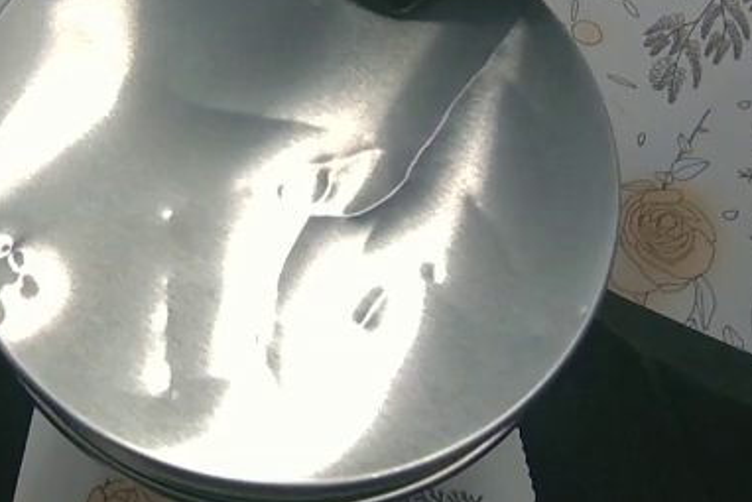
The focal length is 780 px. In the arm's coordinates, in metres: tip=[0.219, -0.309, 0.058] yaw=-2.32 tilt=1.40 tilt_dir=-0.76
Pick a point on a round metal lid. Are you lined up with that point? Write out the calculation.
Round metal lid: pixel (286, 235)
Spot straight below the gripper: (270, 248)
Offset right in the image ≈ -0.002 m
Offset up in the image ≈ -0.023 m
Image right, in the arm's axes = (cos(yaw), sin(yaw)) = (cos(-2.32), sin(-2.32)) = (-0.681, -0.732)
Image up, in the arm's axes = (-sin(yaw), cos(yaw)) = (0.732, -0.681)
Move = offset right × image right + offset up × image up = -0.002 × (-0.681, -0.732) + (-0.023) × (0.732, -0.681) = (-0.015, 0.017) m
New position = tip + move = (0.219, -0.309) + (-0.015, 0.017) = (0.204, -0.292) m
Distance to move = √((-0.015)² + 0.017²) = 0.023 m
Lined up (within 0.02 m)? 0.023 ≥ 0.02, so no
